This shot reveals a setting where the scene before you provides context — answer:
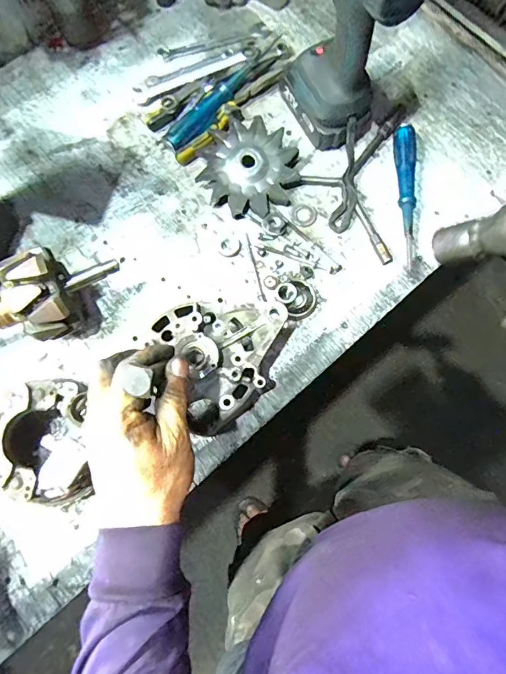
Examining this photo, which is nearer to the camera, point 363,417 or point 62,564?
point 62,564

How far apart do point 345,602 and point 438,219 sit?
43.8 cm

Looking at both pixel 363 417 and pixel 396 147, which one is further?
pixel 363 417

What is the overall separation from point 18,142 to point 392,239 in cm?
48.5

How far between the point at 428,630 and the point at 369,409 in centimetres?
120.3

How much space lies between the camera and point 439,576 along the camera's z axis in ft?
0.836

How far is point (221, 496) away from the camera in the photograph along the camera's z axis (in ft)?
4.079

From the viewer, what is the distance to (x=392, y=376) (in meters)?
1.394

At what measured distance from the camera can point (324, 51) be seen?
1.614 ft

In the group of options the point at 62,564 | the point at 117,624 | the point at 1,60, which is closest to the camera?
the point at 117,624

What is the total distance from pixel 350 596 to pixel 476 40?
59.37 inches

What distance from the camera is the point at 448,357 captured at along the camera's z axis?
1333 millimetres

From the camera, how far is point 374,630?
243 millimetres

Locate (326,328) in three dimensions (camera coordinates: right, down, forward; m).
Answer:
(0.085, -0.010, 0.497)

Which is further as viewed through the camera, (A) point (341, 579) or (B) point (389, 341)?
(B) point (389, 341)

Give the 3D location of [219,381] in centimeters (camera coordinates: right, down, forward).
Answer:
(-3.3, 4.3, 42.4)

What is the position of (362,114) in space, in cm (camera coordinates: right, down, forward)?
(13.2, -26.8, 52.1)

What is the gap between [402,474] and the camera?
0.591 metres

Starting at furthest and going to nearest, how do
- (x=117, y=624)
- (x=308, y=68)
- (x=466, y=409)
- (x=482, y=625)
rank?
(x=466, y=409), (x=308, y=68), (x=117, y=624), (x=482, y=625)

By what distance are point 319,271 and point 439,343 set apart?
3.185 ft

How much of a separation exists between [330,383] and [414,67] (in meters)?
0.963

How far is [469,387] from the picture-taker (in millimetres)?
1321

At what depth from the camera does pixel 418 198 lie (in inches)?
21.22
